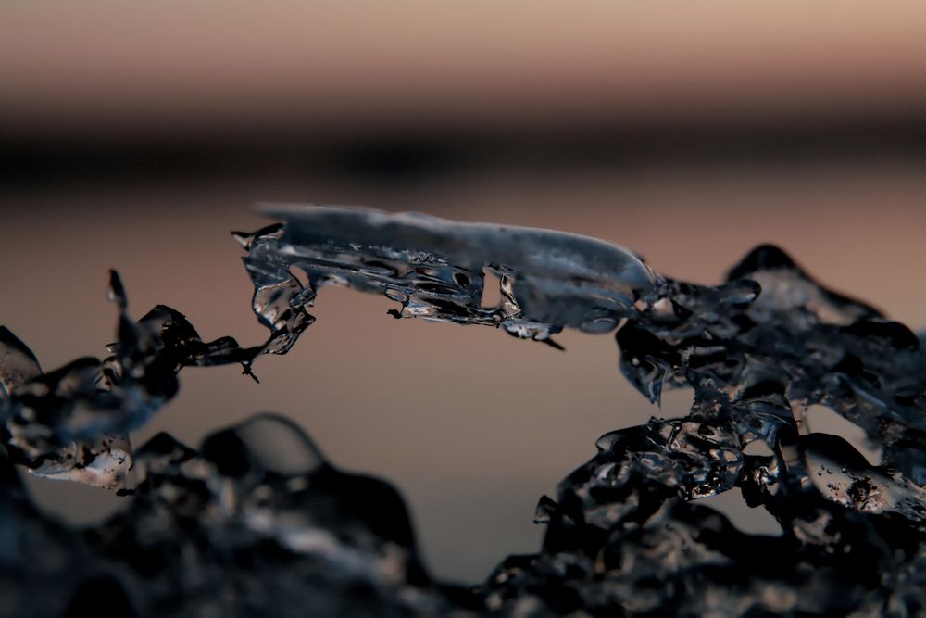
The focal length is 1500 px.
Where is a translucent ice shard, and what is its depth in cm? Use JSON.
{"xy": [440, 272], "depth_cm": 21.3}
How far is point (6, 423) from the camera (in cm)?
20.1
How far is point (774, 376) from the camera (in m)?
0.232
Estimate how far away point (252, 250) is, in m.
0.216
